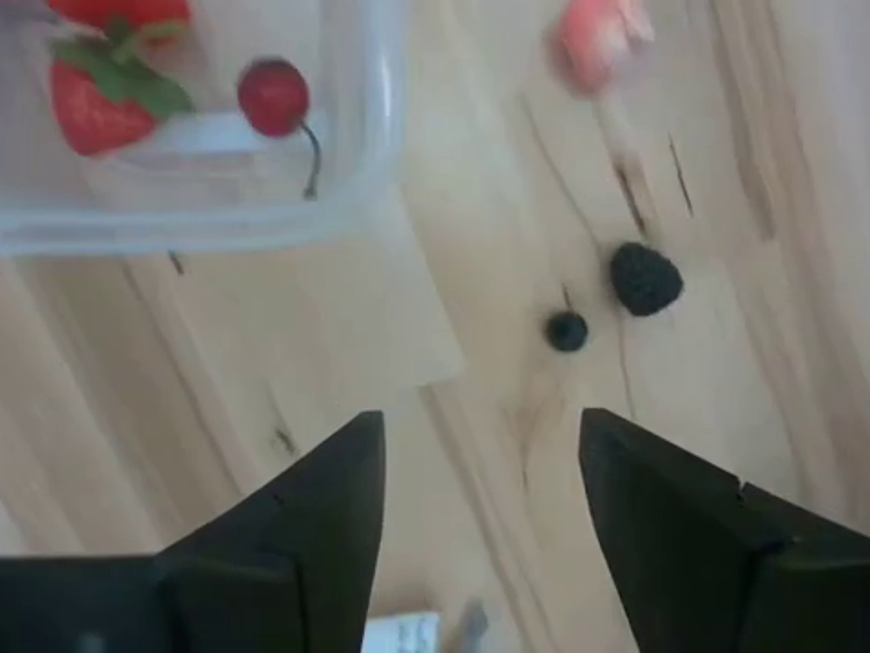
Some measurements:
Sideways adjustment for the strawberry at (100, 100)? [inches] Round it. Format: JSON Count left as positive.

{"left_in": 4}

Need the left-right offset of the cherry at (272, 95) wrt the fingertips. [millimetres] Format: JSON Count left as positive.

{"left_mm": 62}

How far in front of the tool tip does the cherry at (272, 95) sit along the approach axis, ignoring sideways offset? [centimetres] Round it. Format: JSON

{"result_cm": 11}

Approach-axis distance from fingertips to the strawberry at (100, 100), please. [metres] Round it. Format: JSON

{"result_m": 0.09}

